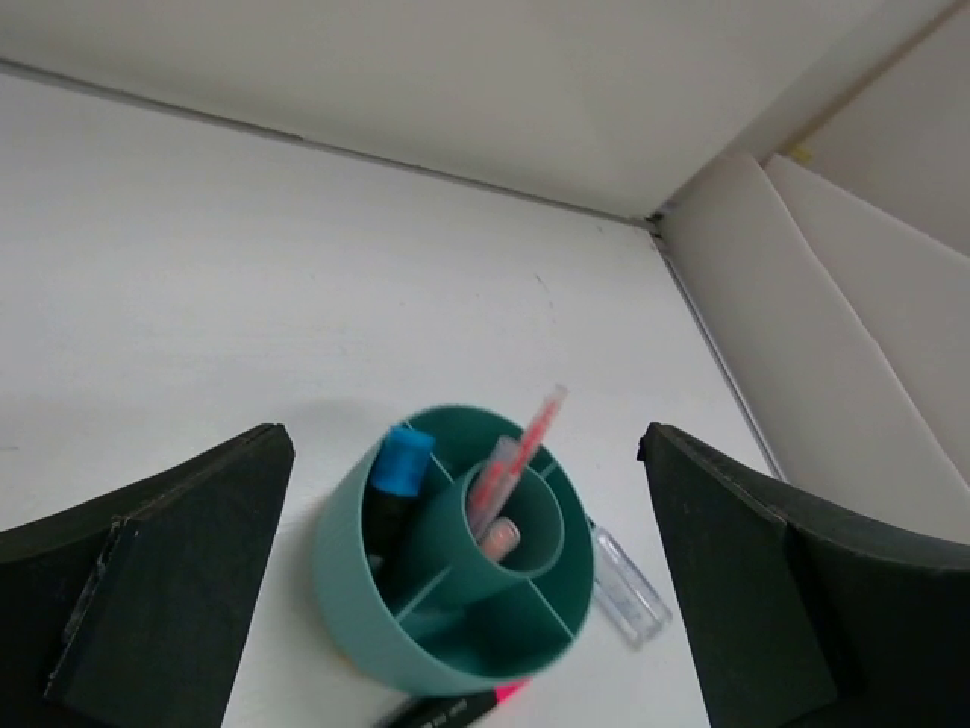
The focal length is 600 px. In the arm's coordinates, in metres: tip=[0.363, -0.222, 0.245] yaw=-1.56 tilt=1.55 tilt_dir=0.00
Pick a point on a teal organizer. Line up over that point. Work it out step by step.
Teal organizer: at (459, 622)
Going straight down, the gripper lands at: (236, 638)
Gap right in the picture ≈ 0.116 m
Gap up in the picture ≈ 0.018 m
Picture right, in the arm's axes = (cos(yaw), sin(yaw)) = (cos(-1.56), sin(-1.56)) = (0.011, -1.000)
Picture up, in the arm's axes = (-sin(yaw), cos(yaw)) = (1.000, 0.011)
Move = gap right · picture right + gap up · picture up = 0.116 · (0.011, -1.000) + 0.018 · (1.000, 0.011) = (0.019, -0.116) m
Goal = tip + move = (0.363, -0.222) + (0.019, -0.116) = (0.382, -0.338) m
Distance to move = √(0.019² + (-0.116)²) = 0.118 m
Lined up before moving (within 0.02 m)? 0.118 ≥ 0.02, so no
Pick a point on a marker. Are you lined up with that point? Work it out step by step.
Marker: at (443, 706)
Going straight down, the gripper lands at: (236, 638)
Gap right in the picture ≈ 0.118 m
Gap up in the picture ≈ -0.023 m
Picture right, in the arm's axes = (cos(yaw), sin(yaw)) = (cos(-1.56), sin(-1.56)) = (0.011, -1.000)
Picture up, in the arm's axes = (-sin(yaw), cos(yaw)) = (1.000, 0.011)
Move = gap right · picture right + gap up · picture up = 0.118 · (0.011, -1.000) + (-0.023) · (1.000, 0.011) = (-0.022, -0.118) m
Goal = tip + move = (0.363, -0.222) + (-0.022, -0.118) = (0.341, -0.340) m
Distance to move = √((-0.022)² + (-0.118)²) = 0.120 m
Lined up (within 0.02 m)? 0.120 ≥ 0.02, so no
